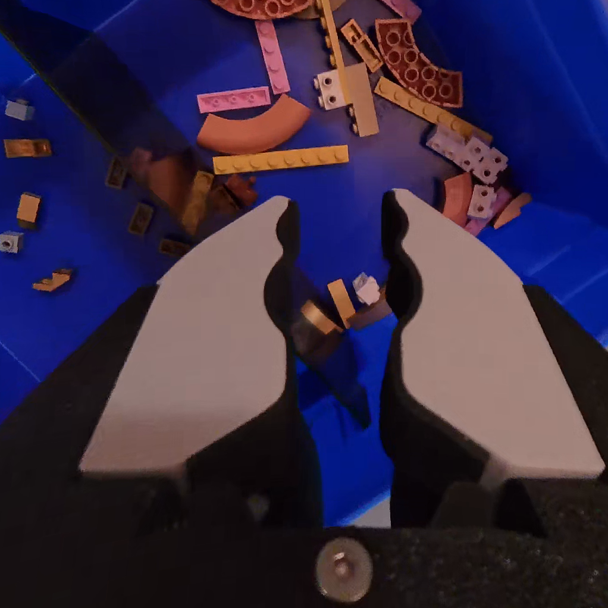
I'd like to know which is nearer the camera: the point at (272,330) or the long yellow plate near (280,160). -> The point at (272,330).
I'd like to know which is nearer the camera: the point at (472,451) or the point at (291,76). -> The point at (472,451).
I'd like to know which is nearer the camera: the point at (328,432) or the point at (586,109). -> The point at (586,109).
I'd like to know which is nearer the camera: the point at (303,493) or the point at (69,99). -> The point at (303,493).
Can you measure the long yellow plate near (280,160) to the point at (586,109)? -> 13.1 centimeters.
